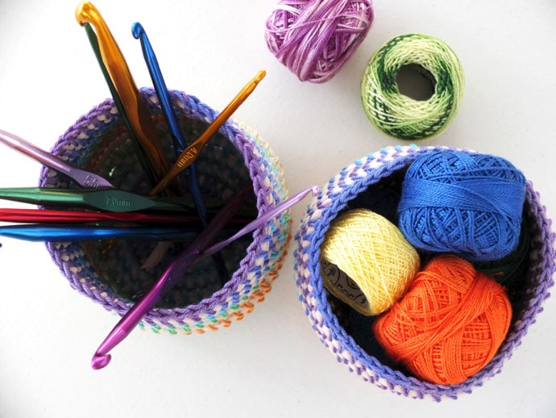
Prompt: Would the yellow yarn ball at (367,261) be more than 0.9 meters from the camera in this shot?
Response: no

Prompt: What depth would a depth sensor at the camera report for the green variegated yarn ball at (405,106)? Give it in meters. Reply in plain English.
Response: The green variegated yarn ball at (405,106) sits about 0.431 meters away.

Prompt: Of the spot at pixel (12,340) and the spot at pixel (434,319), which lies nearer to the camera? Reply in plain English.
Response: The spot at pixel (434,319), it seems.

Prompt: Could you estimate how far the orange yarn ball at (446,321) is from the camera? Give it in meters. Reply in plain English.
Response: Maybe 0.381 meters.

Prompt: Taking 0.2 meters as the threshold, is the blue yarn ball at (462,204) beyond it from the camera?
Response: yes

